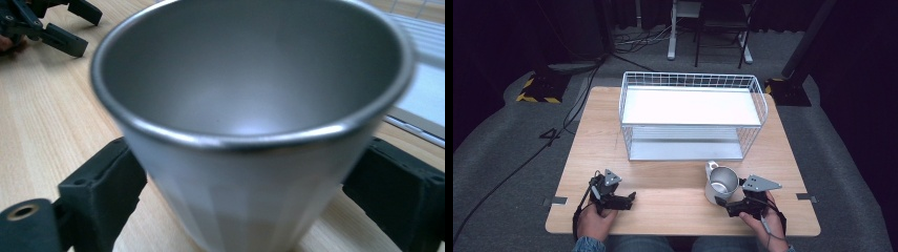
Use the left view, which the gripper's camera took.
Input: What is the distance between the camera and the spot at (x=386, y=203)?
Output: 6.9 centimeters.
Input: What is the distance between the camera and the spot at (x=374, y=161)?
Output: 7.2 centimeters.
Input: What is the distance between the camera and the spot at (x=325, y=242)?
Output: 12.0 centimeters.
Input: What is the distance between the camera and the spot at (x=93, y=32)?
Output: 31.9 centimeters.
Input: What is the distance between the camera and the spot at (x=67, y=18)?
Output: 36.0 centimeters.
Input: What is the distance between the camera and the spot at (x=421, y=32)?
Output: 25.2 centimeters.
